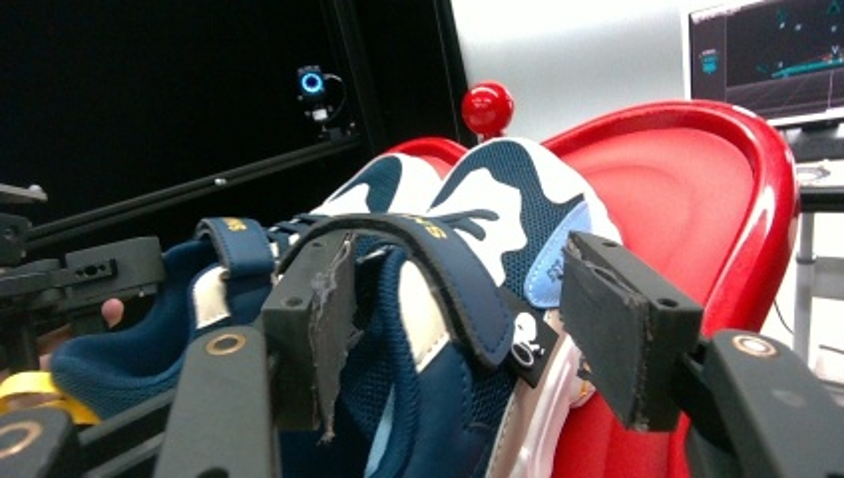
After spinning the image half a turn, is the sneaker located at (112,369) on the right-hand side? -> yes
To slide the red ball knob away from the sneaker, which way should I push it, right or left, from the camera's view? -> right
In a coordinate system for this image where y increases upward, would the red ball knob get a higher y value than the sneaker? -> yes
